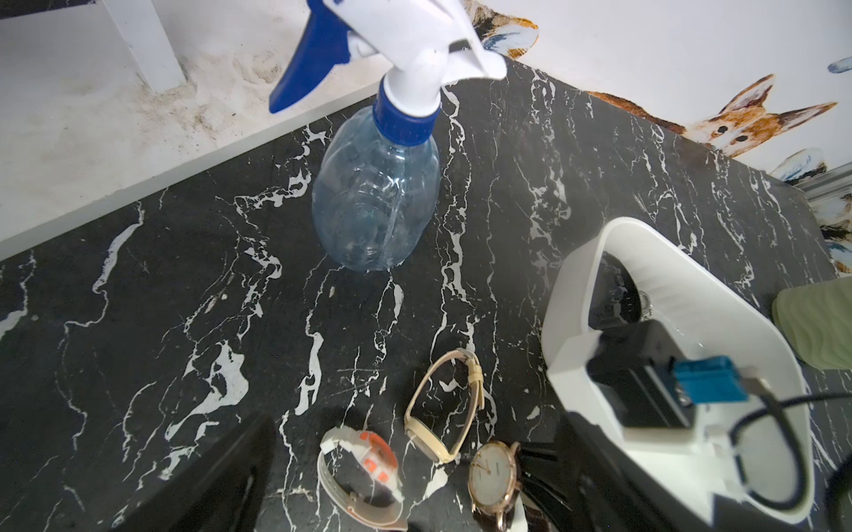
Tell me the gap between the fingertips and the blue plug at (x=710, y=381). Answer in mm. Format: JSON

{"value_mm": 104}

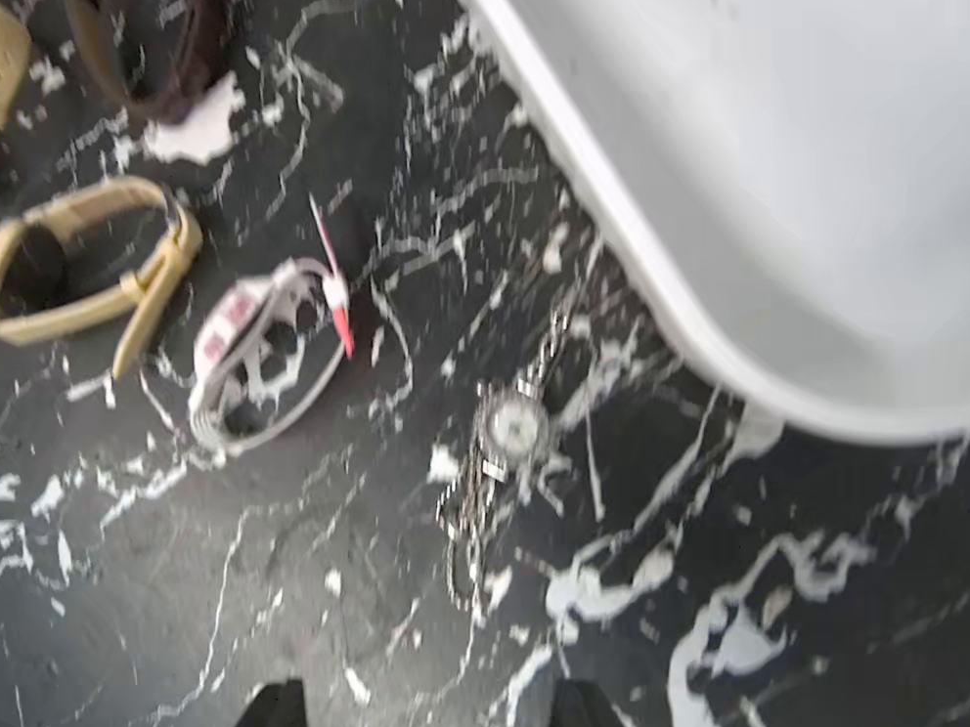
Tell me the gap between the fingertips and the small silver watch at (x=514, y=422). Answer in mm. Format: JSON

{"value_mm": 126}

